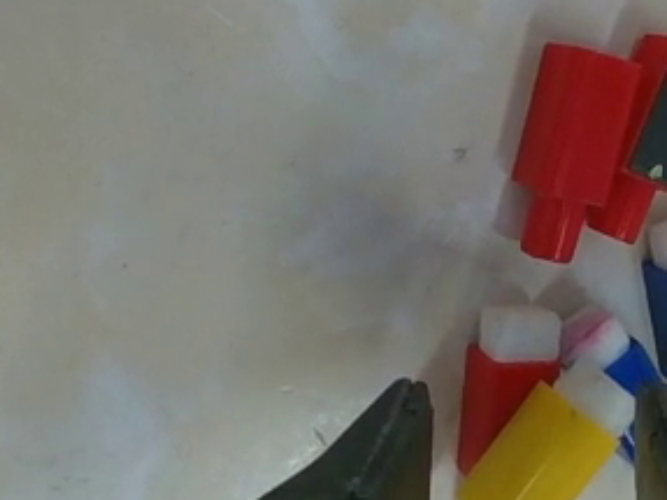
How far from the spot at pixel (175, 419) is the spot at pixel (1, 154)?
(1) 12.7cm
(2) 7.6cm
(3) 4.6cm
(3)
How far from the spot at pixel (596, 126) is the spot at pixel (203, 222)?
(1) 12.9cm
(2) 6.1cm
(2)
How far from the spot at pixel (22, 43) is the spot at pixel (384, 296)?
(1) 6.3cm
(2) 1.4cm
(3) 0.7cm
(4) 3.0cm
(1)
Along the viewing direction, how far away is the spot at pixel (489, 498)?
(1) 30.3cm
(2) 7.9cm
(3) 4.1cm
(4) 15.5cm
(4)
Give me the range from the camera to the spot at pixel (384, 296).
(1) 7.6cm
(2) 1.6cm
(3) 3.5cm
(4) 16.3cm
(4)
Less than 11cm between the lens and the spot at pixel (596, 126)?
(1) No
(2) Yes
(1)
